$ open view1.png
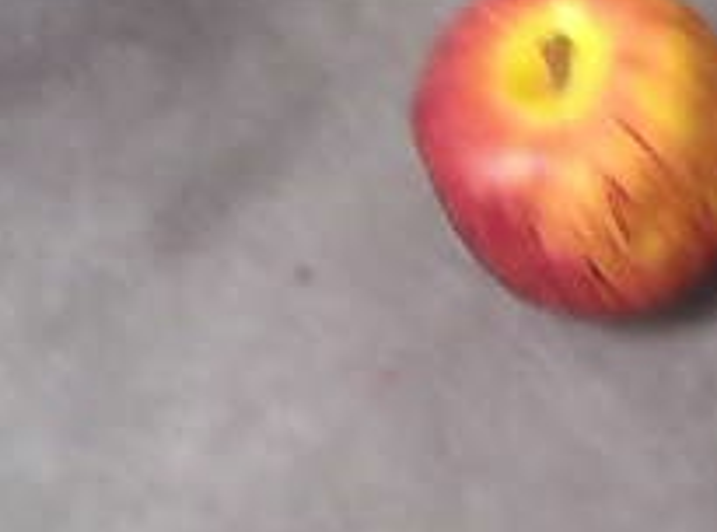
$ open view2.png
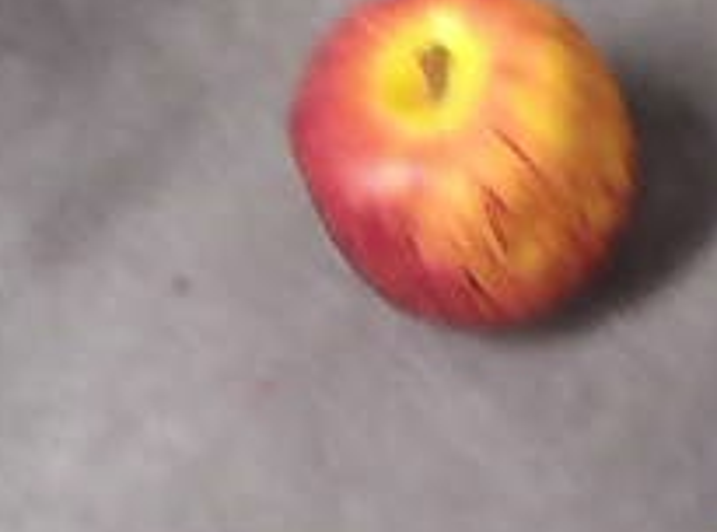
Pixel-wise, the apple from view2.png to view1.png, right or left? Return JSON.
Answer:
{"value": "right"}
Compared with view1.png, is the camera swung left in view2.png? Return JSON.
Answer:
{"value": "no"}
